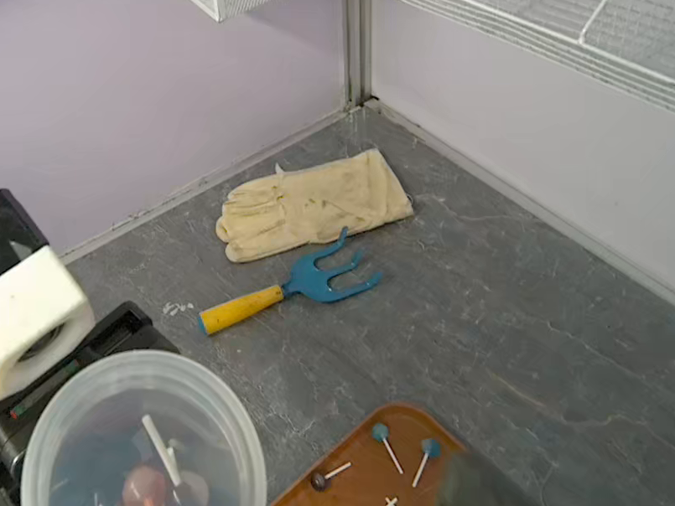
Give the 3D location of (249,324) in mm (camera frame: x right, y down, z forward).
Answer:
(-104, 76, 670)

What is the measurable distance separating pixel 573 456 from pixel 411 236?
26.3 centimetres

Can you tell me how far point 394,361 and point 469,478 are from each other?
551mm

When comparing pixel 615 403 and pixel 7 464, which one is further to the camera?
pixel 615 403

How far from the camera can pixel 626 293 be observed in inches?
27.97

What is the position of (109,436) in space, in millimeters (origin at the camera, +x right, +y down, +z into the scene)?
(-61, 46, 148)

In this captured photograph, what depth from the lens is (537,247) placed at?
2.459 feet

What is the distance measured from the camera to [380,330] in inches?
26.45

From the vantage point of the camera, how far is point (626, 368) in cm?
65.5

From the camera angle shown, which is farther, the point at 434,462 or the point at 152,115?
the point at 152,115

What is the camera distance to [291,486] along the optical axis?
0.551 metres

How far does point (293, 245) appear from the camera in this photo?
74.0cm

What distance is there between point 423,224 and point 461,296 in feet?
0.351

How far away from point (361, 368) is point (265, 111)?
1.328 ft

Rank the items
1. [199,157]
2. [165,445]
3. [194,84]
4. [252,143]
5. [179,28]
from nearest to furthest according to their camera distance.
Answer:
1. [165,445]
2. [179,28]
3. [194,84]
4. [199,157]
5. [252,143]

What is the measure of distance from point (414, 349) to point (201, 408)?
51.9cm

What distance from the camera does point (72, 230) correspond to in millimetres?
745

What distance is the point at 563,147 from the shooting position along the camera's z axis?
73.8 cm

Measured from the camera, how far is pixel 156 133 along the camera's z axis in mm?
758

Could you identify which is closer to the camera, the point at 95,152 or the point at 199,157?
the point at 95,152

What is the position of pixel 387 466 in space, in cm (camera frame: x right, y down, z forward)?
(3.5, 17.5, 57.5)

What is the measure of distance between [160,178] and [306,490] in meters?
0.444

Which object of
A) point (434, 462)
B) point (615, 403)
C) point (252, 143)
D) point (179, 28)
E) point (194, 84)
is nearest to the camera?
point (434, 462)
